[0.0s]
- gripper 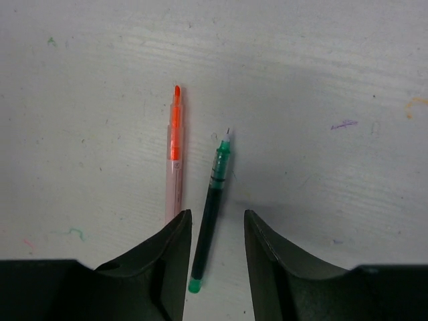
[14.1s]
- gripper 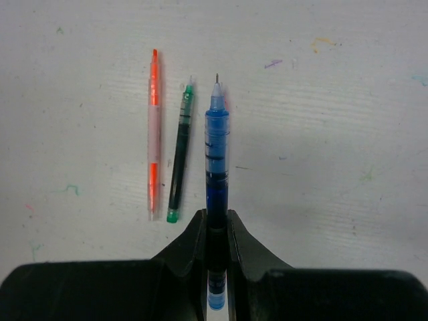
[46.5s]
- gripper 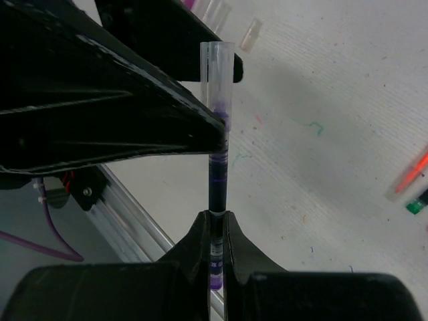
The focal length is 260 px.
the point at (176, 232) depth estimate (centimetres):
35.0
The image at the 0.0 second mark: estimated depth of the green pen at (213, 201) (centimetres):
16.9
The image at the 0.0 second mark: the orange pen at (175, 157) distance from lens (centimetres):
16.9
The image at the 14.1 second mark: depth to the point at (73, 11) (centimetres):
23.1
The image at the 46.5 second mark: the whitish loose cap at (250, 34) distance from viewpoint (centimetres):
28.3
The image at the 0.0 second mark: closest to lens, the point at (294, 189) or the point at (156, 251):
point at (156, 251)
